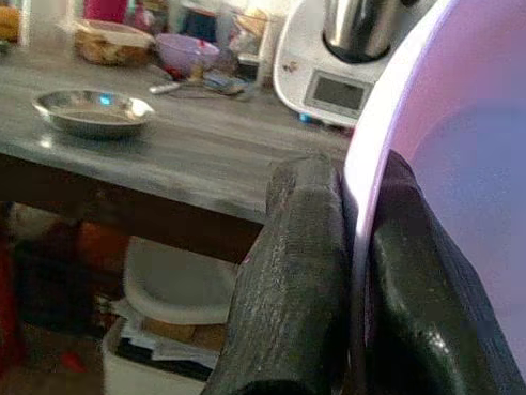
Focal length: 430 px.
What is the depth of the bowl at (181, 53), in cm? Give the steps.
Physical span: about 11.9 cm
Endpoints: (158, 46), (211, 62)
Span in pixels = sqrt((211 - 158)^2 + (62 - 46)^2) = 55 px
Depth = focal length * physical span / span in pixels = 430 * 11.9 / 55 = 93.0 cm
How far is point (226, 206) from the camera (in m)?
0.461
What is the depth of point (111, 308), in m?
1.097
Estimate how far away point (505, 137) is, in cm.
12.5
